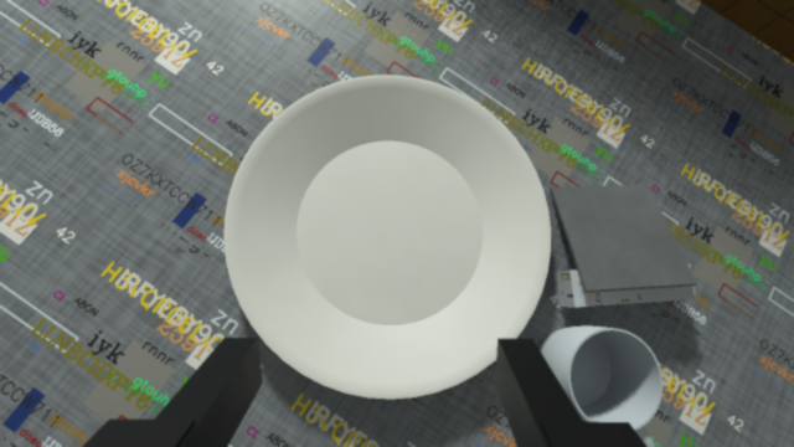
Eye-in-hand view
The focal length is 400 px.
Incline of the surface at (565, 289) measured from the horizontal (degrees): 90
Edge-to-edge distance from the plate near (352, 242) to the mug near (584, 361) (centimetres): 2.8
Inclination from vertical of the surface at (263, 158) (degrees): 66
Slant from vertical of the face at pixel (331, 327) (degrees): 67
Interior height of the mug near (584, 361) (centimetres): 5.5
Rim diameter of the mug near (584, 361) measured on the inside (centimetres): 7.1
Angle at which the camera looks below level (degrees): 78
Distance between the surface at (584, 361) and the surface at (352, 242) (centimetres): 23.0
